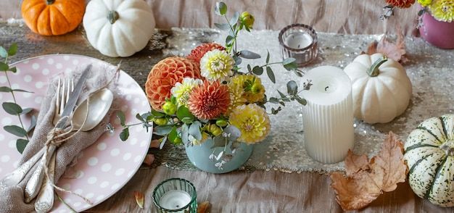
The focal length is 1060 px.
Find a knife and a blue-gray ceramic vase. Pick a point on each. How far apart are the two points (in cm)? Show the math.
Knife: pixel (62, 124), depth ≈ 161.5 cm
Blue-gray ceramic vase: pixel (209, 165), depth ≈ 158.6 cm
Gap in the image plane ≈ 23.3 cm
Depth gap = 161.5 − 158.6 = 2.9 cm
Total distance = √(gap in the image plane² + depth gap²) = √(23.3² + 2.9²) = 23.5 cm
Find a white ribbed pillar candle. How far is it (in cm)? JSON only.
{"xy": [328, 114], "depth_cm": 153.7}
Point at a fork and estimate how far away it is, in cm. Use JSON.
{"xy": [46, 159], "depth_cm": 157.1}
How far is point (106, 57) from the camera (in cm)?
178.4
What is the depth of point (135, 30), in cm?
174.1
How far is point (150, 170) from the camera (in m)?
1.620
